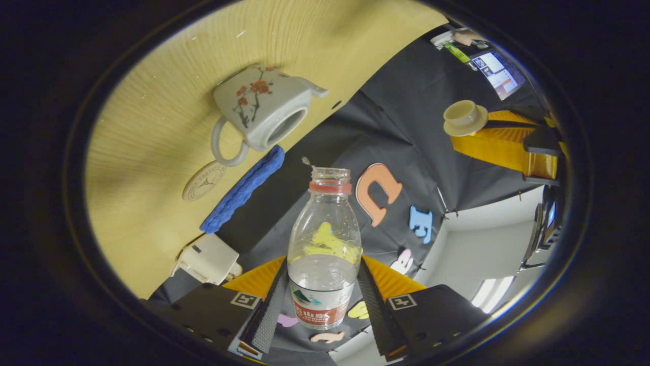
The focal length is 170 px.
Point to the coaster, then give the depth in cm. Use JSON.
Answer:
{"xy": [203, 181], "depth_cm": 21.3}

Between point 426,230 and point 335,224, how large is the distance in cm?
134.1

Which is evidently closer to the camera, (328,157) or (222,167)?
(222,167)

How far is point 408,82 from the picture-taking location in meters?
0.626

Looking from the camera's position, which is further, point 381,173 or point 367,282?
point 381,173

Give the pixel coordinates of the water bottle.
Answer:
(323, 244)

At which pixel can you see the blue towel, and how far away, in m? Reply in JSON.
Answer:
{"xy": [242, 189], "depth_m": 0.397}

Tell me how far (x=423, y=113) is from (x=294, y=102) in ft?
3.409

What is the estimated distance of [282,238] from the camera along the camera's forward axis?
0.677m

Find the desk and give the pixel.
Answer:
[167, 81]

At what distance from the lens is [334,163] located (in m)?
0.773

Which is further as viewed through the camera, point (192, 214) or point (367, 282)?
point (192, 214)

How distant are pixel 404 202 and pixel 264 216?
2.811 feet

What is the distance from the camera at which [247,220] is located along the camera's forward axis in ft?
2.093

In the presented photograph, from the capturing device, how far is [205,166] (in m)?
0.192

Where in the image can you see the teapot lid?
(464, 117)

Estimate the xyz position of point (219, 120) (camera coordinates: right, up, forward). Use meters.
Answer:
(-0.096, 0.084, 0.120)

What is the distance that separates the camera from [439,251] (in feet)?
4.153

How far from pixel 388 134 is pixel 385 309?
0.979 meters

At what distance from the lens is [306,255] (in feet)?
0.371

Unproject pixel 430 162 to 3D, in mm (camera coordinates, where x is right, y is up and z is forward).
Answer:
(783, 295, 990)

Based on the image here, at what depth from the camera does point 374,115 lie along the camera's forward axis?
78.8 centimetres
